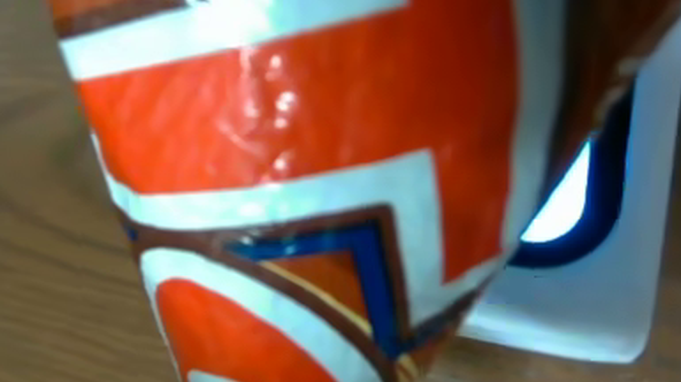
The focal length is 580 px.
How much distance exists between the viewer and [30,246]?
0.903ft

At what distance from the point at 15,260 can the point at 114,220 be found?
0.070 meters

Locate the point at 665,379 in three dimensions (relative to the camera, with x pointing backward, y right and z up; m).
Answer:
(-0.177, 0.090, -0.053)

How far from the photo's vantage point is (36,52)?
30.0 cm

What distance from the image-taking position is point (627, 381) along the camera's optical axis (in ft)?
0.591

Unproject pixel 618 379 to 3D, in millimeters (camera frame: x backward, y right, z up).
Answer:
(-181, 79, -55)

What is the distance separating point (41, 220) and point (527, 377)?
0.232m

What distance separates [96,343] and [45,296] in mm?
42

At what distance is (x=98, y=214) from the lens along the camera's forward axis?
26.2 centimetres

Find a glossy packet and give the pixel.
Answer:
(287,112)

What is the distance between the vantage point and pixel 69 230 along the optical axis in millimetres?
267

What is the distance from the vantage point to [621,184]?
12.3cm

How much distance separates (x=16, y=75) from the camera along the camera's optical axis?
30.2 centimetres

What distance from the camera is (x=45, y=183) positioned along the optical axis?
0.279m

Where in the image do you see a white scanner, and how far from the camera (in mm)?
(588,259), 129 mm
